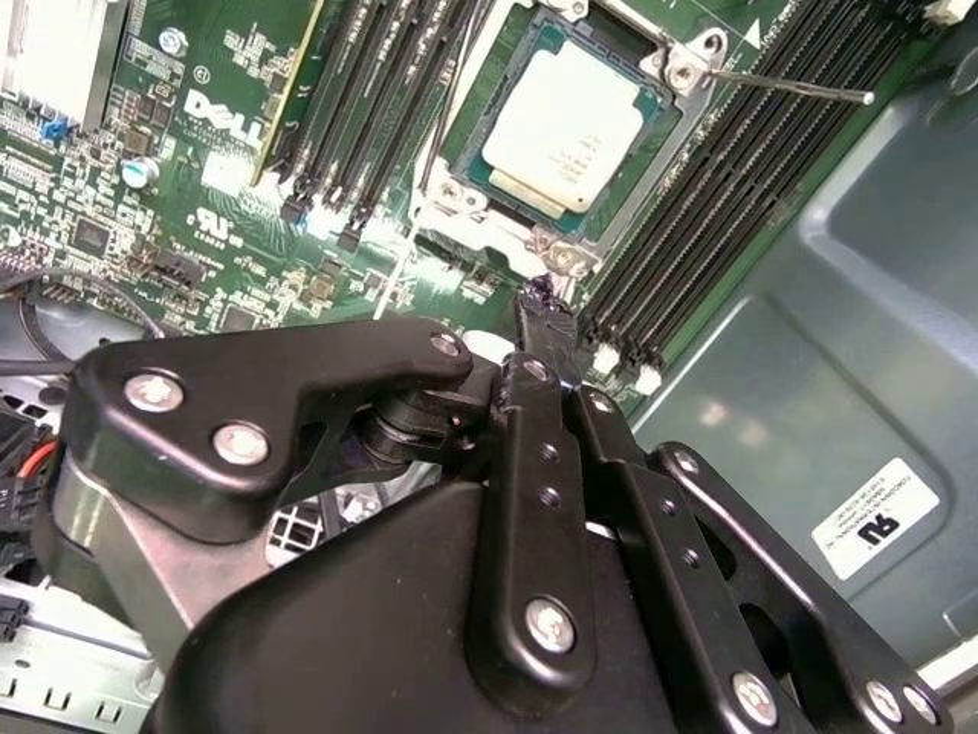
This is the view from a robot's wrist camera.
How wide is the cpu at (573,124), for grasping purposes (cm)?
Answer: 4.3 cm
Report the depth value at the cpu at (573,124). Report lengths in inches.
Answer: 7.7 in
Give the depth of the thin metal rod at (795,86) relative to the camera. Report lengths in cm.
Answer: 15.0 cm
